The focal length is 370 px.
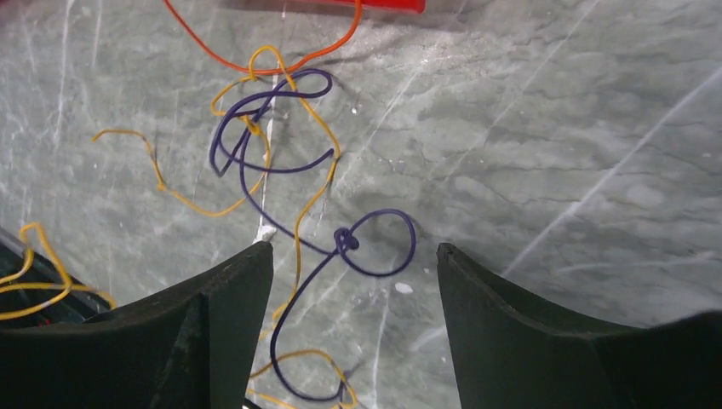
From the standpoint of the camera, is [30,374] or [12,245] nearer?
[30,374]

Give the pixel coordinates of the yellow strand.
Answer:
(311, 204)

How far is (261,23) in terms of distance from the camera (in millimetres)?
166

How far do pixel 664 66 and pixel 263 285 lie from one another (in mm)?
147

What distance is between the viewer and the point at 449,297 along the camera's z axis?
0.124 m

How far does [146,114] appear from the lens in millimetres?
218

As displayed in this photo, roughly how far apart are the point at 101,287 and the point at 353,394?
0.235m

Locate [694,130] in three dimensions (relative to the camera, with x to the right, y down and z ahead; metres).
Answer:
(0.098, -0.022, 0.110)

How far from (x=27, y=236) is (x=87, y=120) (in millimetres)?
176

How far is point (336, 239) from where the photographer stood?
17.9 centimetres

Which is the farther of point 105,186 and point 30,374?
point 105,186

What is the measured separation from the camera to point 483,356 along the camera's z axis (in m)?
0.088

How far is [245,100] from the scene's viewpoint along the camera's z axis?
181 mm

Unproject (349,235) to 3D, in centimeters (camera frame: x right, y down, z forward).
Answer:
(-0.9, 1.6, 17.5)

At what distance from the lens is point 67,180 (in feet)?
0.915

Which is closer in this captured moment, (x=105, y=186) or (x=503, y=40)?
(x=503, y=40)

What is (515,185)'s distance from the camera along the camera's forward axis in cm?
13.7
